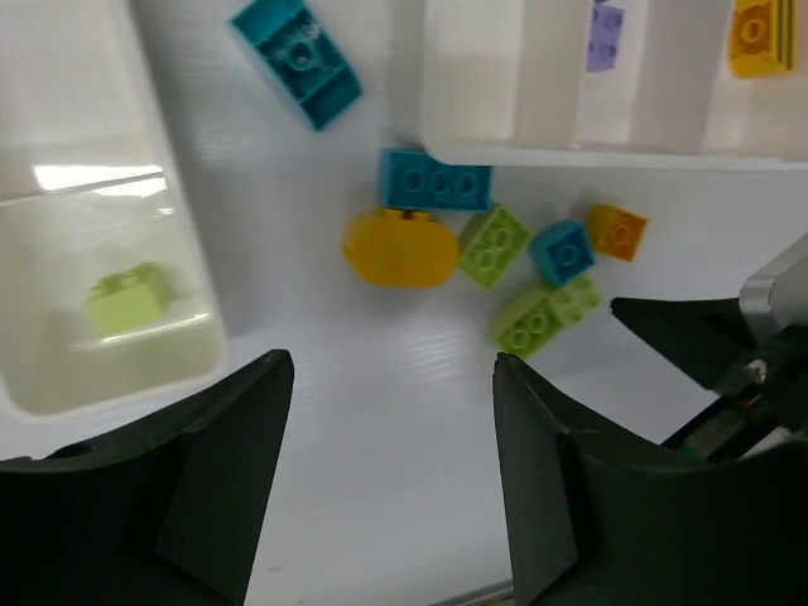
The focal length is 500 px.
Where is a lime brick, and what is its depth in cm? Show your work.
Pixel: (128, 301)
Endpoints: (89, 315), (169, 286)
Apparent size = √((169 - 89)² + (315 - 286)²) = 85 px
True size ≈ 4.2 cm
Distance = focal length · true size / apparent size = 500 · 4.2 / 85 = 24.7 cm
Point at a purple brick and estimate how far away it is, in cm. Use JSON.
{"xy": [605, 34], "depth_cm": 28.3}
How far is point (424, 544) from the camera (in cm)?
39.0
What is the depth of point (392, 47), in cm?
27.1
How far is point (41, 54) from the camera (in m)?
0.226
